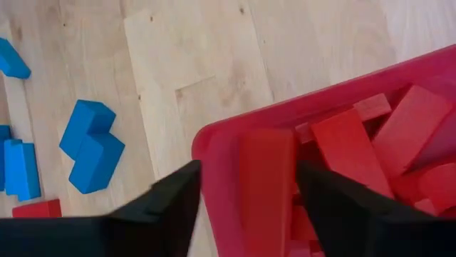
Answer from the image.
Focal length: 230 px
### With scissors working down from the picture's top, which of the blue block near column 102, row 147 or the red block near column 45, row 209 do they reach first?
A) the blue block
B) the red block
A)

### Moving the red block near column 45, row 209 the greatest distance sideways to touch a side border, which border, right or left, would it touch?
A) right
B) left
A)

